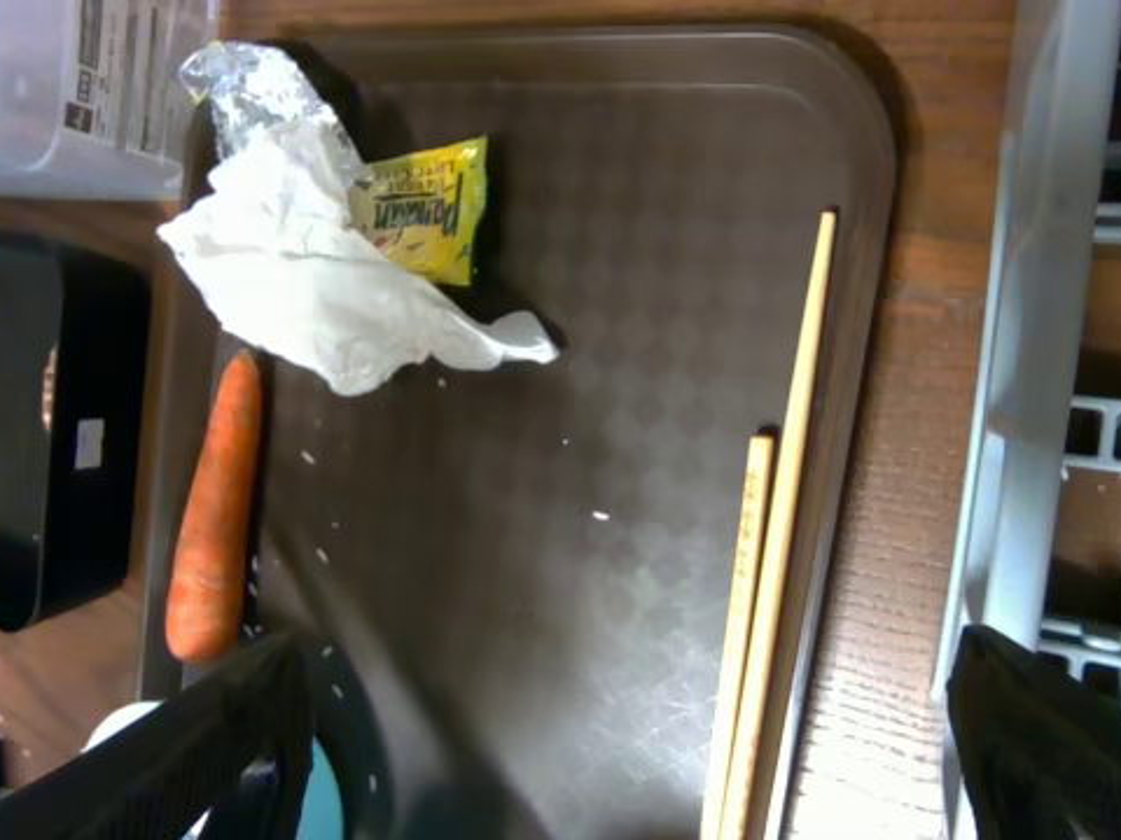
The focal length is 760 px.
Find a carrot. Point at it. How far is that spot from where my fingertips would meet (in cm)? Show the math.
Where the fingertips would meet: pixel (640, 694), depth ≈ 9.5 cm
Carrot: pixel (206, 598), depth ≈ 31.9 cm
Ahead = object depth − fingertip depth = 31.9 − 9.5 = 22.4 cm
Right of the fingertips ≈ -18.5 cm
Down from the fingertips ≈ 4.3 cm
Total distance = √(ahead² + right² + down²) = √(22.4² + (-18.5)² + 4.3²) = 29.4 cm
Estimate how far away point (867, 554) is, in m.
0.237
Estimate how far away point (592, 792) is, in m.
0.274
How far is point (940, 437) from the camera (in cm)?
22.7
